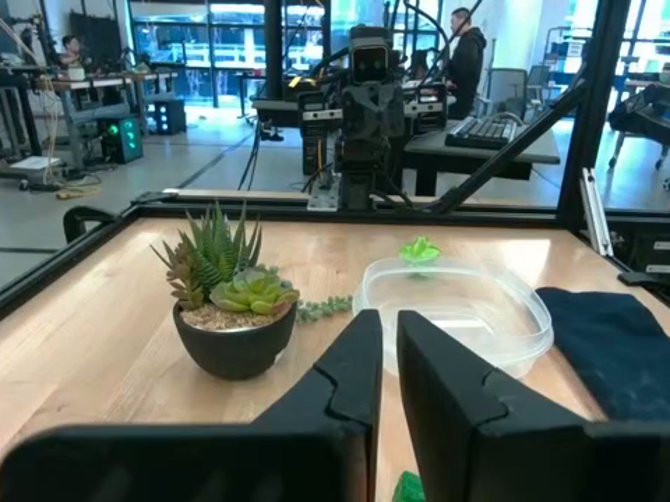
Measure the straight-line distance from the spot at pixel (270, 385) to the spot at pixel (164, 254).
1. 21.1 inches
2. 7.6 inches
3. 4.5 inches
4. 12.6 inches
Answer: 4. 12.6 inches
What's the z-distance of the spot at pixel (624, 227) from the camera?
1. 28.8 inches
2. 10.3 inches
3. 17.3 inches
Answer: 1. 28.8 inches
How far off is the spot at pixel (240, 303) from whoever took this picture?
1. 14.1 inches
2. 22.3 inches
Answer: 1. 14.1 inches
